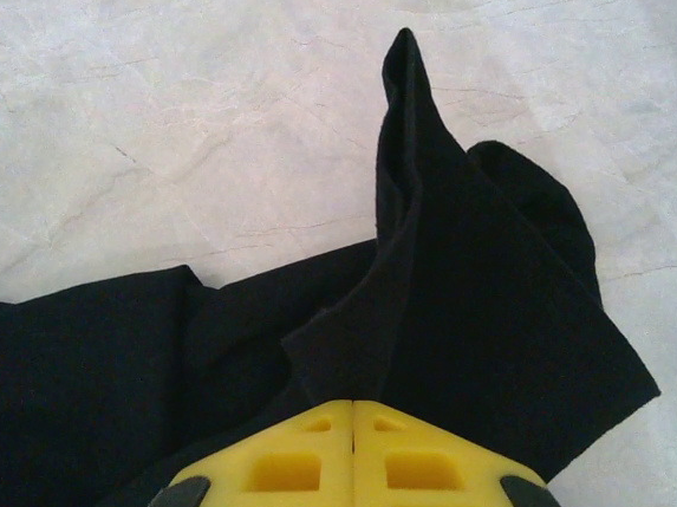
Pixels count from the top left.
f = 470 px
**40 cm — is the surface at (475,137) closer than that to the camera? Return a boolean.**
True

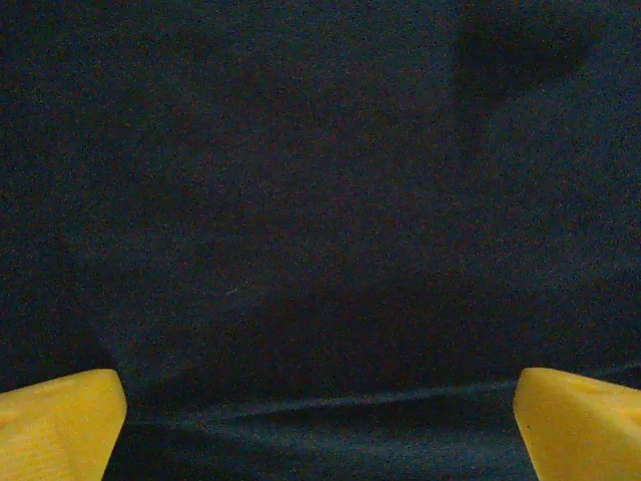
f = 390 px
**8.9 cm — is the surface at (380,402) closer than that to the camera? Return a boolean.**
False

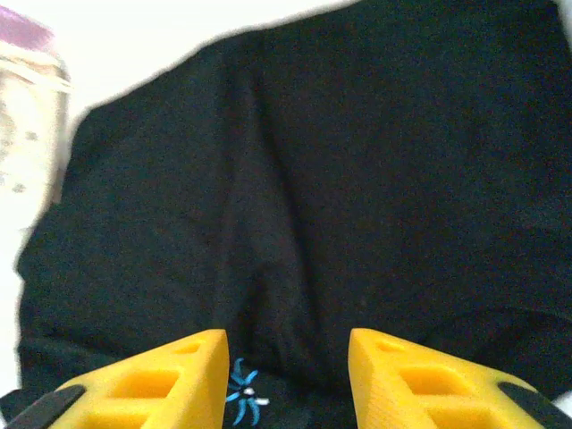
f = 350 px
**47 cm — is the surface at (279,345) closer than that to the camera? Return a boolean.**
True

